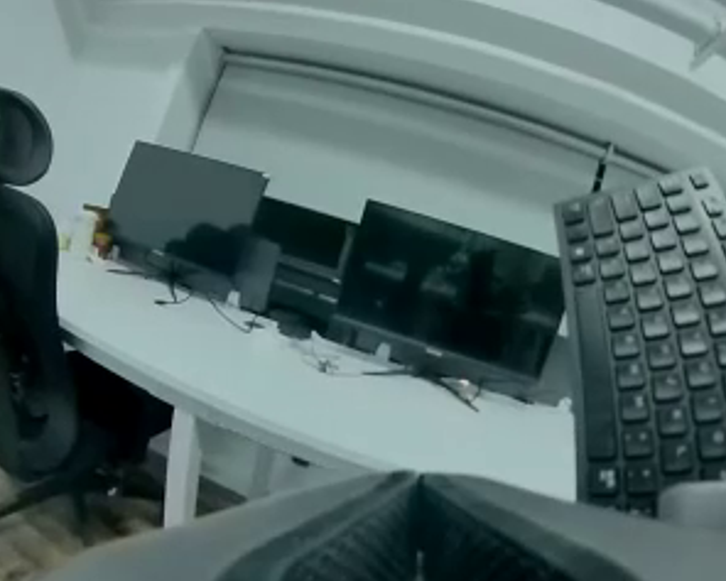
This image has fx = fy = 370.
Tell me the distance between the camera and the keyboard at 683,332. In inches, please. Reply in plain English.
The keyboard at 683,332 appears at a camera distance of 6.6 inches.

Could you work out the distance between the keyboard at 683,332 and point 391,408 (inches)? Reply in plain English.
The estimated distance from point 391,408 to the keyboard at 683,332 is 28.1 inches.

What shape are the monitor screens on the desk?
Flat rectangles

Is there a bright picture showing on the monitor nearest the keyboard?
No, that monitor's screen is dark.

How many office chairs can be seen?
There is one office chair, at the left edge.

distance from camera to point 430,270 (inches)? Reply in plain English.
The camera sees point 430,270 at a depth of 39.4 inches.

